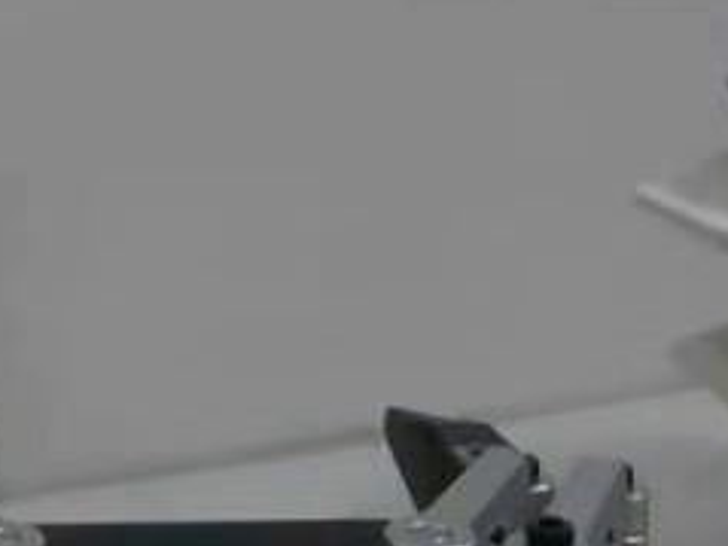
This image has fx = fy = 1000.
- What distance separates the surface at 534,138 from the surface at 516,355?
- 14.1 centimetres
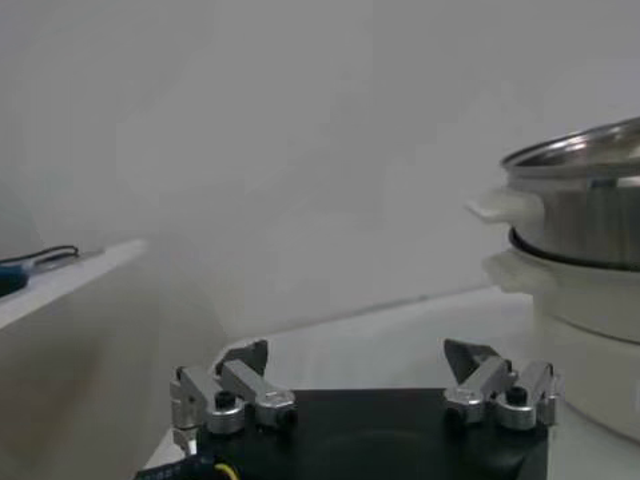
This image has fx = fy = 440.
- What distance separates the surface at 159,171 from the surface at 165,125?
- 7.3 centimetres
